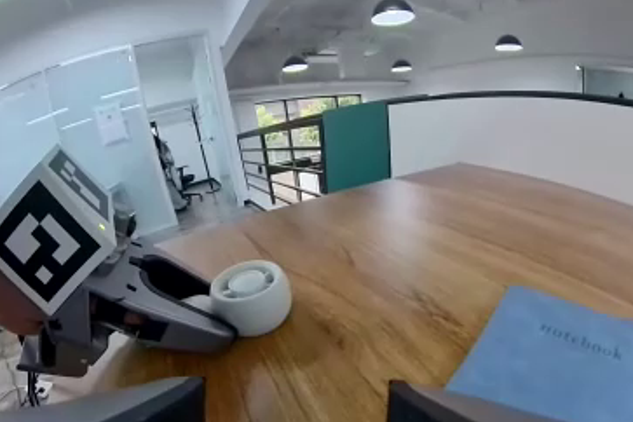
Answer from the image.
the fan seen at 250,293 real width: 0.070 metres
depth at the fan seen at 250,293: 0.218 metres
